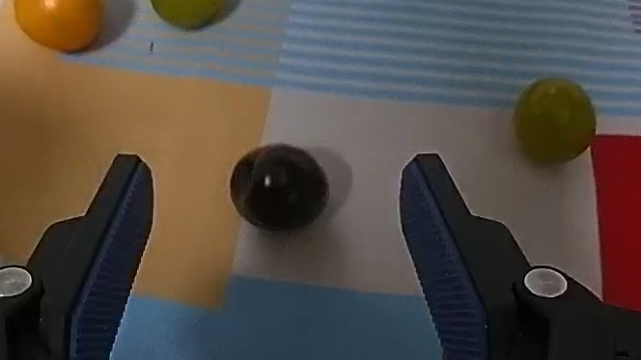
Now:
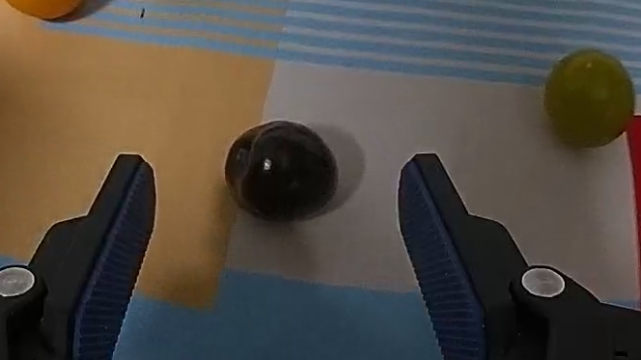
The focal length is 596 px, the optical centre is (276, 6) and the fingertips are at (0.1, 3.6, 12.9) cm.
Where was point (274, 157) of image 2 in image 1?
[274, 175]
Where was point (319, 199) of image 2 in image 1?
[313, 212]
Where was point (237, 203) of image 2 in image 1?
[242, 215]
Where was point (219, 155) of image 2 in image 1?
[224, 174]
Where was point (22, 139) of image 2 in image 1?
[43, 161]
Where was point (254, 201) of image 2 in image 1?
[256, 214]
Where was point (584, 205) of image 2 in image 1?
[561, 215]
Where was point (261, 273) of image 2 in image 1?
[264, 279]
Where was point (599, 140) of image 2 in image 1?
[563, 158]
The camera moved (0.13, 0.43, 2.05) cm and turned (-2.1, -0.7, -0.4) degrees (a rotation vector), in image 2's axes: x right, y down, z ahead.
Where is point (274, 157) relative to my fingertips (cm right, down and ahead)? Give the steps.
Same point in image 1: (274, 175)
Lens distortion: small
Corrected for the turn = (274, 175) rotated by (2.1, 0.7, 0.4) degrees = (280, 152)
Parallax in x = 280 - 274 = 6 px, too small to triangulate
Estimated depth ≈ 13.4 cm
Right of the camera = (x - centre x) × depth / focal length = (274 - 276) × 13.4 / 596 = 0.0 cm
Down from the camera = (y - centre y) × depth / focal length = (157 - 6) × 13.4 / 596 = 3.4 cm
Offset = (right, down, depth) - fingertips = (0.0, 3.4, 13.4) - (0.1, 3.6, 12.9) = (-0.1, -0.2, 0.5) cm
If I closed now, would that point be between the fingertips? maybe
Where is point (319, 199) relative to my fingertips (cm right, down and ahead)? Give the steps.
Same point in image 1: (313, 212)
Lens distortion: too large to triangulate
Estimated depth ≈ 13.6 cm
Right of the camera ≈ 1.0 cm
Down from the camera ≈ 4.6 cm
Offset = (right, down, depth) - fingertips = (1.0, 4.6, 13.6) - (0.1, 3.6, 12.9) = (0.9, 1.0, 0.7) cm
If I closed now, would that point be between the fingertips? maybe
